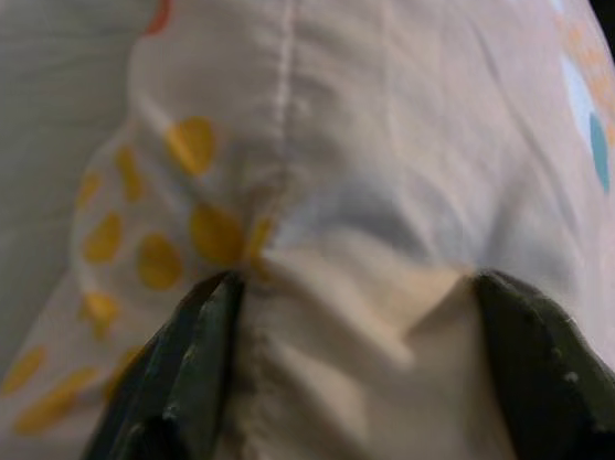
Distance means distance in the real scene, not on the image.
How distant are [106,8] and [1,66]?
5.9 centimetres

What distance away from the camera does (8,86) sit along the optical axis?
0.176 meters

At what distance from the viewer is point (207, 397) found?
79 mm

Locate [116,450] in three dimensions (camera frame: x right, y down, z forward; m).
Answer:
(-0.026, 0.030, 0.061)

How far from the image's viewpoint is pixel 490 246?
11.7 cm

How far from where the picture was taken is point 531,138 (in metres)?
0.134

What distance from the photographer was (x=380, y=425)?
0.272 feet

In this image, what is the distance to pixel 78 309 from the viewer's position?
10.6 centimetres

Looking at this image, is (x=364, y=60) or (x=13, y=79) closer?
(x=364, y=60)

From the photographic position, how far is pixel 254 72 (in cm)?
9.8

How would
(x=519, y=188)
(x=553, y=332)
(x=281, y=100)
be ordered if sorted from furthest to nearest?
1. (x=519, y=188)
2. (x=281, y=100)
3. (x=553, y=332)

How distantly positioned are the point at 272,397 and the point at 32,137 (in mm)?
148

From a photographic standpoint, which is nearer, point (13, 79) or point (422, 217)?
point (422, 217)

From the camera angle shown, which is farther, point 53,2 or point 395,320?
point 53,2

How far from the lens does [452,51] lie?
0.121 m

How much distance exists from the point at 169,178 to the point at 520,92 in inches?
4.31

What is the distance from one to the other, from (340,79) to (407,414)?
0.233ft

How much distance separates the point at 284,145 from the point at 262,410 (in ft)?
0.177

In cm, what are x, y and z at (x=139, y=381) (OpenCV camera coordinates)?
(-2.6, 2.4, 7.0)

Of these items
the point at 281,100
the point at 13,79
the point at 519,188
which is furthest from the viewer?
the point at 13,79

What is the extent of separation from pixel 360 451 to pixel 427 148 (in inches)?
2.70

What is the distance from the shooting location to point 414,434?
0.274 feet

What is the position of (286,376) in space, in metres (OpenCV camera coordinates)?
(-0.004, 0.028, 0.087)
